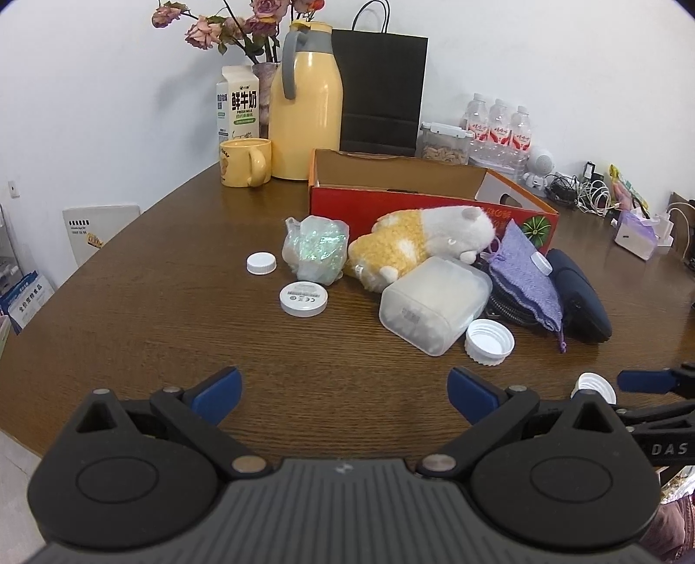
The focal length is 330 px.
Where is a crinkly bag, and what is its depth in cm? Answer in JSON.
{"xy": [315, 250], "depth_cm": 27.0}
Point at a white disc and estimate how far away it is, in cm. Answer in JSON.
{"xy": [303, 298], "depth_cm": 26.8}
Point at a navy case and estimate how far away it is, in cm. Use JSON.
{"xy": [578, 295], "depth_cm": 24.4}
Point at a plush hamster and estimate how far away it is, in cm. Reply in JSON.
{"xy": [426, 239], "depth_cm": 28.4}
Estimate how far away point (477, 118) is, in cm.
67.3
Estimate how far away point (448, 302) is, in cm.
23.2
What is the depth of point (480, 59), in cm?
60.8
